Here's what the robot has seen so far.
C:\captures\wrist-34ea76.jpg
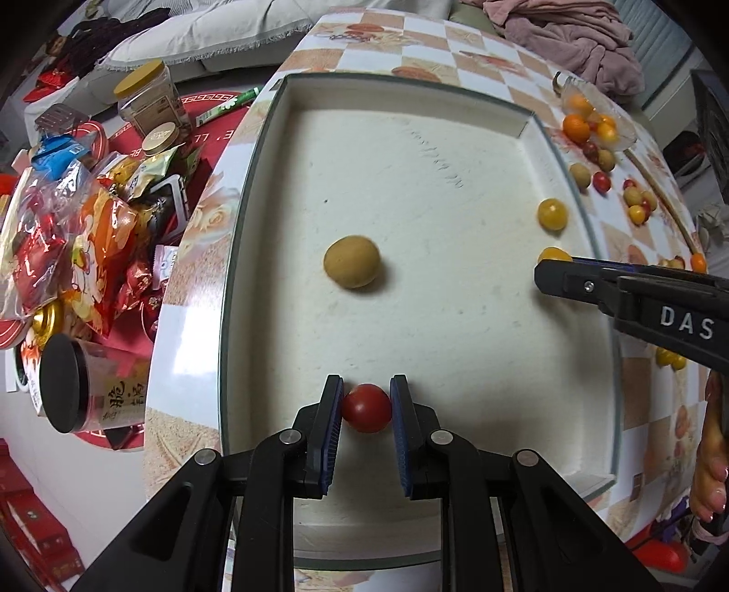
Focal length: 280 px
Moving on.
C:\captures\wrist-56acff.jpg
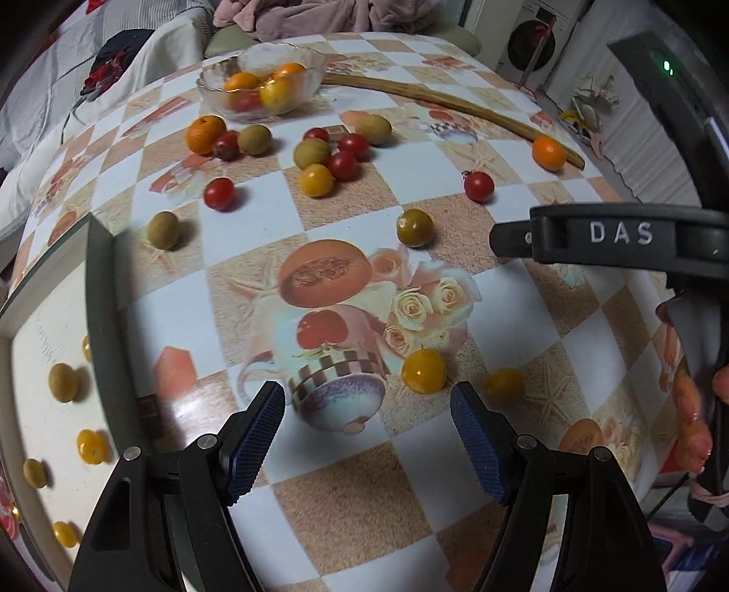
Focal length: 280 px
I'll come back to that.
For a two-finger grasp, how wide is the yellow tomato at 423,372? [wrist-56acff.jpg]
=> 22 millimetres
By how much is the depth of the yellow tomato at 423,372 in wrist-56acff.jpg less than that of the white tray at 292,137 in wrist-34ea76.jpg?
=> 41 millimetres
